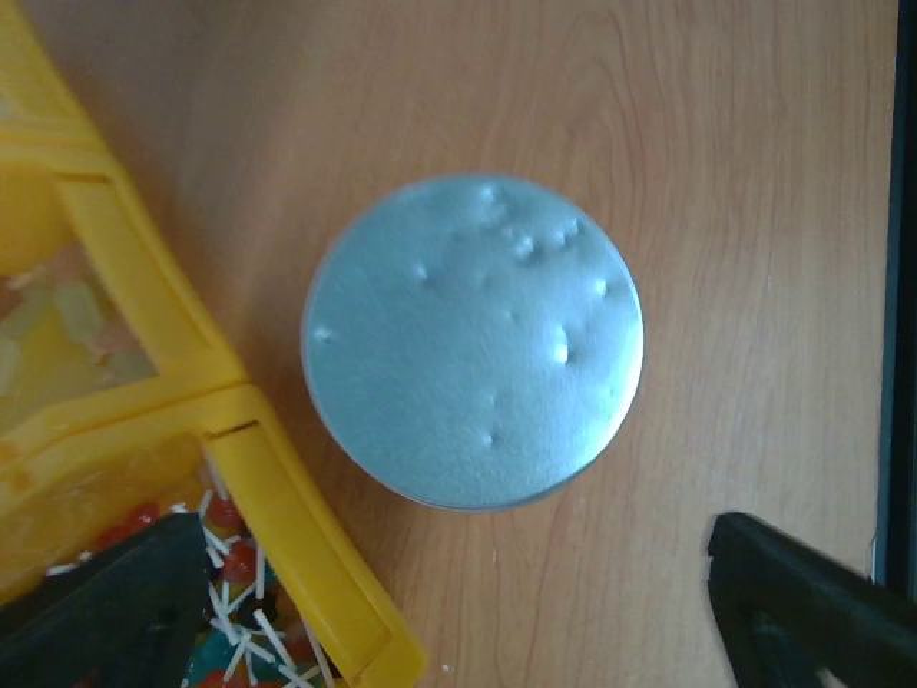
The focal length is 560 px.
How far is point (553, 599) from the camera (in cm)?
21.6
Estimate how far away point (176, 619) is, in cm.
8.5
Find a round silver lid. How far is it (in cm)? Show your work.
Position in the image: (473, 321)
Endpoints: (303, 343), (642, 343)
Span in pixels = 642 - 303 = 339 px
Physical span: about 8.3 cm
Depth = focal length * physical span / span in pixels = 560 * 8.3 / 339 = 13.7 cm
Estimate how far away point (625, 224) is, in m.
0.246
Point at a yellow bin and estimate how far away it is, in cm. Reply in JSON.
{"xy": [103, 423], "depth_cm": 16.9}
